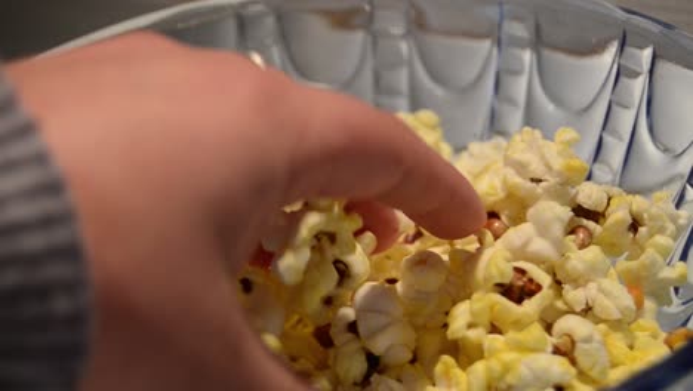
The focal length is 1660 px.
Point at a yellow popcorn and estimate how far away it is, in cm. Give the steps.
Pixel: (384, 323)
Opposite edges: (365, 283), (402, 363)
Span in pixels = sqrt((402 - 365)**2 + (363 - 283)**2) = 88 px
Real span ~ 2.5 cm
Depth = focal length * real span / span in pixels = 1660 * 2.5 / 88 = 47.2 cm
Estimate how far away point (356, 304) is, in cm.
47.2
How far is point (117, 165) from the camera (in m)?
0.36
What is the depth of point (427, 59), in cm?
61.1
